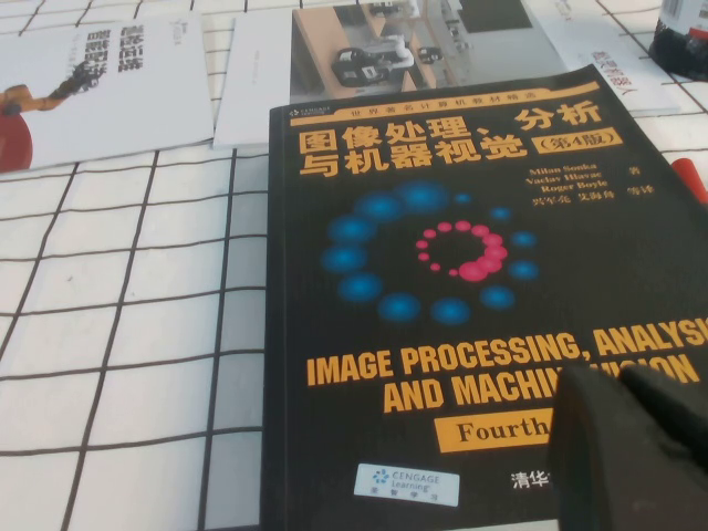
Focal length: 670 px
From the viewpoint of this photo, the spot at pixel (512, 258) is 10.9 inches away.
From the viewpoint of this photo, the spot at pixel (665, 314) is 9.8 inches away.
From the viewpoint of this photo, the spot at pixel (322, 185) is 13.0 inches away.
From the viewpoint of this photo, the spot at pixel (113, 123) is 18.1 inches away.
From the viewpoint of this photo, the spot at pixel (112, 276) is 13.4 inches away.
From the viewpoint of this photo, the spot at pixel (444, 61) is 19.5 inches away.
